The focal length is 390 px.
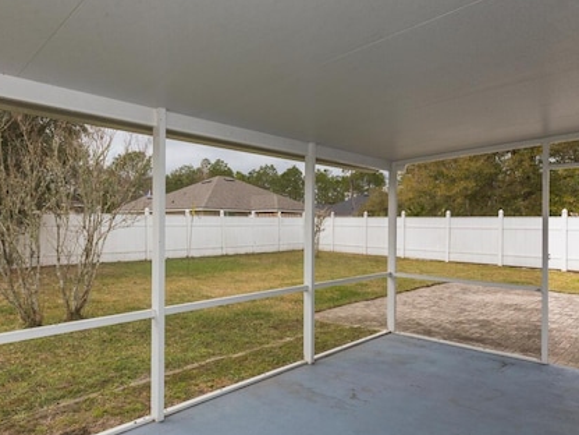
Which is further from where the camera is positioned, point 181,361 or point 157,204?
point 181,361

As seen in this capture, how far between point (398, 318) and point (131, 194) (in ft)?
15.1

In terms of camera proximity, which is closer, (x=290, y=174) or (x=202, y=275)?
(x=290, y=174)

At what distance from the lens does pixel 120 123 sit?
287cm

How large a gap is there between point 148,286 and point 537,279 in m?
5.05

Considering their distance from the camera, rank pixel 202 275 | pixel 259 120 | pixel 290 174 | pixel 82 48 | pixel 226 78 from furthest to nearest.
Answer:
pixel 202 275 > pixel 290 174 > pixel 259 120 > pixel 226 78 > pixel 82 48

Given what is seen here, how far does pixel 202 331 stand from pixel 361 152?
3.21 m

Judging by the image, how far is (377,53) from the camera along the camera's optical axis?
6.83ft

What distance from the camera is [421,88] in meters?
2.68

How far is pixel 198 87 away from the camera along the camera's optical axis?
2.50 meters

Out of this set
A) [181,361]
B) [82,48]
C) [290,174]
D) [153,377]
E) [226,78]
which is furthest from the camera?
[290,174]

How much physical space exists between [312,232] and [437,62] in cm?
235

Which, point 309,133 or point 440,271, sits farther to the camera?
point 440,271

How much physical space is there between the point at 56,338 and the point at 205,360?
187cm

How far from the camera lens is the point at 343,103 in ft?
9.72

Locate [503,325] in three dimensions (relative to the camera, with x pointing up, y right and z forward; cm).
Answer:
(-164, 317, 625)

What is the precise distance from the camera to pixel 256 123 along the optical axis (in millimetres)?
3467

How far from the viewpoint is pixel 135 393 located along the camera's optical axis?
3.48 meters

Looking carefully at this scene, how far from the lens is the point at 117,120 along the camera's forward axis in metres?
2.76

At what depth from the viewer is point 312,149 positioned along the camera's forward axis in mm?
4309

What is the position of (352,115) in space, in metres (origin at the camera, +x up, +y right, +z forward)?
(0.83, 0.50, 3.28)

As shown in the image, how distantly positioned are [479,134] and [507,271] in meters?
2.86

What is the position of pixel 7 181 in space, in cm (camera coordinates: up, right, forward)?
(41, -327, 422)
